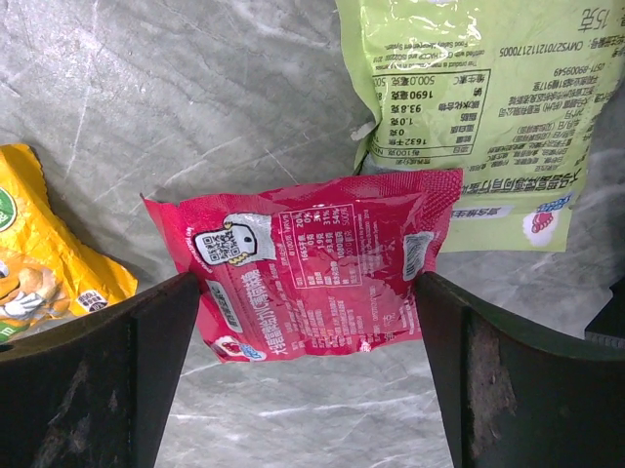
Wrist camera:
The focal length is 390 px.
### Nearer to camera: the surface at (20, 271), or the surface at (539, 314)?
The surface at (20, 271) is closest.

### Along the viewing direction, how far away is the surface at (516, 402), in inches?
It's about 2.9 inches away.

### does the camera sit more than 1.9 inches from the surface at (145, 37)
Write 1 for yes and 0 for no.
1

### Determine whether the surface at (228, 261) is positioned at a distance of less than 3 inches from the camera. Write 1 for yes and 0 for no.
0

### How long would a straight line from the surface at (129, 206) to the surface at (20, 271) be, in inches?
Just about 1.5 inches.

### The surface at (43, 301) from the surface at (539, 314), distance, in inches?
I get 7.6 inches.

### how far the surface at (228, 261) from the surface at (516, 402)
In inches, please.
Estimated: 3.6 inches.

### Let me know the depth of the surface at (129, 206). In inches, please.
That's 5.3 inches.

